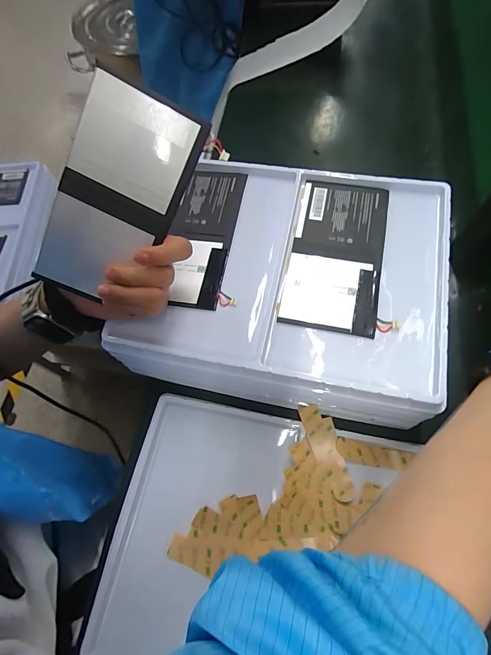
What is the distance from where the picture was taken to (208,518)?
331 mm

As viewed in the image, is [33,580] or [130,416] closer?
[33,580]

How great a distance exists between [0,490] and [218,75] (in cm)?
91.6

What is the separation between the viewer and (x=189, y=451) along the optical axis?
39.2 cm

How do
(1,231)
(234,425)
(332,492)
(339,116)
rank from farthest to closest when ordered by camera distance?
(1,231) > (339,116) > (234,425) > (332,492)

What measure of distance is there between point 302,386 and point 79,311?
22.5cm

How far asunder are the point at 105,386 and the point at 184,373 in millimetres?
785

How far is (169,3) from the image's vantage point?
68.5 cm

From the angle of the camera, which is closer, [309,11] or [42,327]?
[42,327]

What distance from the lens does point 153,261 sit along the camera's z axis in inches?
11.04

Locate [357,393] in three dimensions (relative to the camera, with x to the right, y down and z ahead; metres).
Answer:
(0.097, 0.057, 0.302)

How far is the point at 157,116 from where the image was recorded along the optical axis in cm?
26.8

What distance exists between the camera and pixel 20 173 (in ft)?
2.391

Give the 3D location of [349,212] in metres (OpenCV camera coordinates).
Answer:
(0.111, -0.123, 0.373)

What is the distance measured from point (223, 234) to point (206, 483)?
0.903 ft

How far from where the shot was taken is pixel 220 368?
32.4 centimetres

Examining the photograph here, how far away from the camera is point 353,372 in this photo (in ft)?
1.017

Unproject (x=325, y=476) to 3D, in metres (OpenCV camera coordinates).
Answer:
(0.080, 0.148, 0.344)

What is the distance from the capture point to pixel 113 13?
51.95 inches

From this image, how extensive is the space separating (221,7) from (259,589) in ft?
3.059

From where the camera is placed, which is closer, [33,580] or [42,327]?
[33,580]

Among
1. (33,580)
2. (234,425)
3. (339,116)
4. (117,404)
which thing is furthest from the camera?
(117,404)

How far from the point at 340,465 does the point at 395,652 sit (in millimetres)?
207
